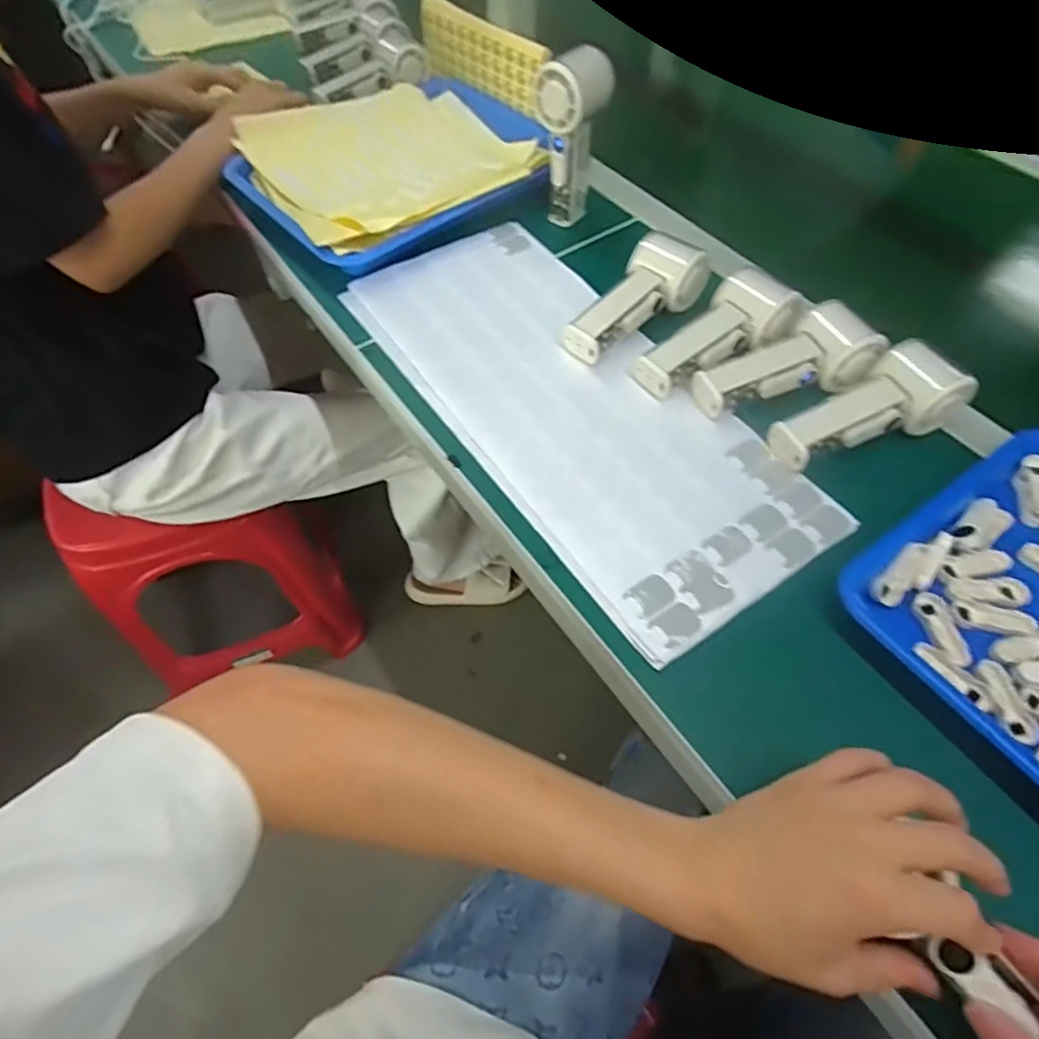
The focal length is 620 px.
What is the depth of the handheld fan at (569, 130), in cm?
62.2
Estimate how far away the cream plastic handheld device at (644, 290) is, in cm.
56.4
